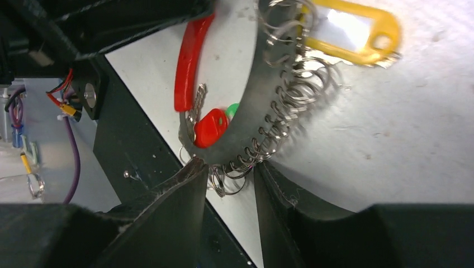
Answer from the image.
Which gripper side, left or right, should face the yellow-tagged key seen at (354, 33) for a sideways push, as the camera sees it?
right
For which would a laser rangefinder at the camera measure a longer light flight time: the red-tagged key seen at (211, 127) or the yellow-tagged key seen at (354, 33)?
the red-tagged key
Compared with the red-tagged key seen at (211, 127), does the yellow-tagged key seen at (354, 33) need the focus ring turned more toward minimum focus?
yes
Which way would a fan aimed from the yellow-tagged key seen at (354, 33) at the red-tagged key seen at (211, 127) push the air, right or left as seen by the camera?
left
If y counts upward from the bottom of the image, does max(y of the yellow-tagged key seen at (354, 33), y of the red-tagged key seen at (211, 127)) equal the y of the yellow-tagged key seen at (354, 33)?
yes
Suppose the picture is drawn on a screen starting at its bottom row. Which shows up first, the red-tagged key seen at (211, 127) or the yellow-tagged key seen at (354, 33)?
the red-tagged key
